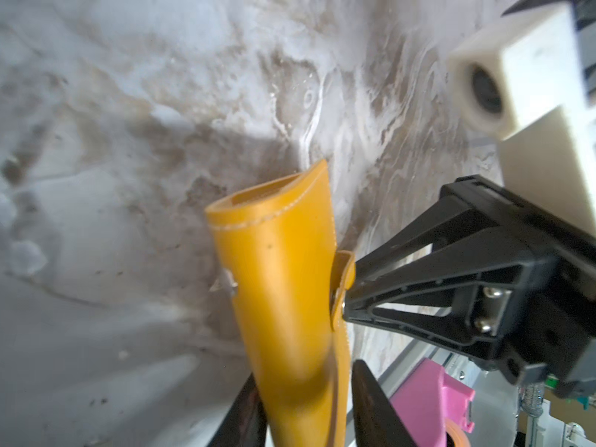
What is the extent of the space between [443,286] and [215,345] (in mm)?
99

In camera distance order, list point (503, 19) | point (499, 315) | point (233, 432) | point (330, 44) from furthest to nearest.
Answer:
point (330, 44)
point (499, 315)
point (503, 19)
point (233, 432)

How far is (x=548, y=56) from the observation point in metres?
0.07

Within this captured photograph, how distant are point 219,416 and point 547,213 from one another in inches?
6.58

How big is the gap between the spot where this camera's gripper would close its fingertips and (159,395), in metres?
0.05

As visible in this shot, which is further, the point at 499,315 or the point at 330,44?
the point at 330,44

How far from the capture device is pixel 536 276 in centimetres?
9.7

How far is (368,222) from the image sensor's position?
161mm

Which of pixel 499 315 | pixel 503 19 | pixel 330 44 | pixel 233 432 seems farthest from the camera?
pixel 330 44

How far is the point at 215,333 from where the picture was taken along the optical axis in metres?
0.10

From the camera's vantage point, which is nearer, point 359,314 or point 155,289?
point 155,289

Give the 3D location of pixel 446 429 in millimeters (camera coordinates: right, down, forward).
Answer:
(112, 145, 178)

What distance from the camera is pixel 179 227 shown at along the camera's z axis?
0.09 meters

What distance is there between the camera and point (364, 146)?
0.509 ft

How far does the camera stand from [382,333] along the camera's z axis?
178mm

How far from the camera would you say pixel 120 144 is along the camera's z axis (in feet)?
0.26

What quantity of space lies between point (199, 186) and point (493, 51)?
104 mm

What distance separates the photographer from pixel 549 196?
0.344ft

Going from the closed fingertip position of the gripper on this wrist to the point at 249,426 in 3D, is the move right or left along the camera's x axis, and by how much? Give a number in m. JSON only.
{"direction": "left", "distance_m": 0.017}

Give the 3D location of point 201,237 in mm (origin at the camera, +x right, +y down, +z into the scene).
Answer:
(-36, 5, 96)

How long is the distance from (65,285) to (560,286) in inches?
6.89

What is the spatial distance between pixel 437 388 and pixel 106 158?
0.25m

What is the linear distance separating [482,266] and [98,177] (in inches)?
5.42

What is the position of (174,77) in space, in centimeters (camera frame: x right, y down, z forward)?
(-4.1, -4.5, 8.7)

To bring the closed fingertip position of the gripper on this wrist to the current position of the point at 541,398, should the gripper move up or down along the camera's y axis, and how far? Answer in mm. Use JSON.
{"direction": "down", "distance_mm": 471}

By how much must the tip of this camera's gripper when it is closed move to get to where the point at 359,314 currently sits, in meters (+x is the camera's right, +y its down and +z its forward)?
(0.028, -0.011, 0.035)
